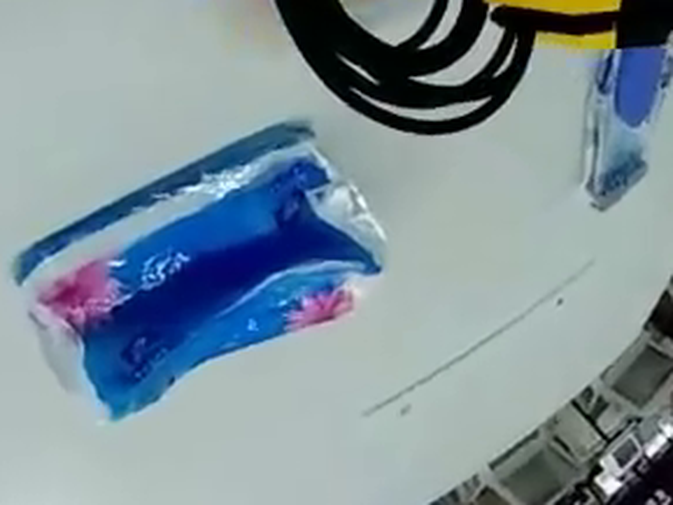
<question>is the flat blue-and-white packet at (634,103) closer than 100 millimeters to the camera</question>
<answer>Nope.</answer>
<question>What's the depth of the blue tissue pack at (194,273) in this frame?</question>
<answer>191 millimeters.</answer>
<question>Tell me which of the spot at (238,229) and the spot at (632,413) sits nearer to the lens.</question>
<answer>The spot at (238,229).</answer>
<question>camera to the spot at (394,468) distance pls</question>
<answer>551 millimeters.</answer>
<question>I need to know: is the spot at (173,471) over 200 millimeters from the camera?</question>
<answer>Yep.</answer>
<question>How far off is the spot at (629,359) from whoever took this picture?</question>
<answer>2544 millimeters.</answer>
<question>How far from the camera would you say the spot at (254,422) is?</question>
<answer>315 millimeters.</answer>
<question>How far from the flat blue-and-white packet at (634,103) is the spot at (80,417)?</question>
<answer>413 millimeters.</answer>
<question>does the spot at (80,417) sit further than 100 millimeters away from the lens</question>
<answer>Yep.</answer>
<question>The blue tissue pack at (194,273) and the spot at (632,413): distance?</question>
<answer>2901 millimeters.</answer>
